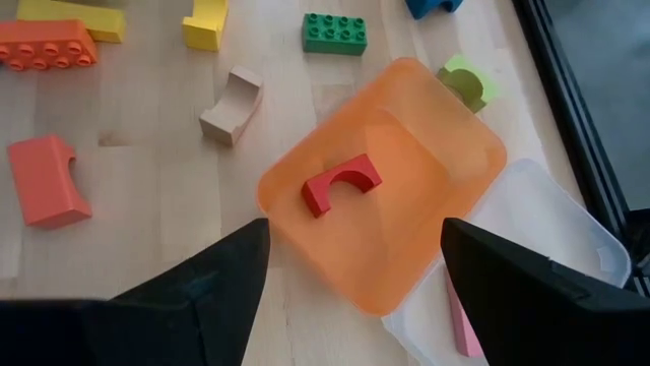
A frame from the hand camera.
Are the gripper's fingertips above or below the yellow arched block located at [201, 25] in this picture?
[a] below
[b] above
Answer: a
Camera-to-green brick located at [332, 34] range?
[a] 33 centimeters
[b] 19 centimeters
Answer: a
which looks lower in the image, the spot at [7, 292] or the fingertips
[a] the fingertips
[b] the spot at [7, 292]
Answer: b
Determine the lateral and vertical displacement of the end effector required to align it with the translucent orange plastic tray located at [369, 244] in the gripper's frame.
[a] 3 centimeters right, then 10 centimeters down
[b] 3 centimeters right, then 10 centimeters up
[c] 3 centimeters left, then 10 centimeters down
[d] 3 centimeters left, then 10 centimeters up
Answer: a
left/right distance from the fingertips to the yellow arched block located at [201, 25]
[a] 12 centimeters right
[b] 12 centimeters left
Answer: b
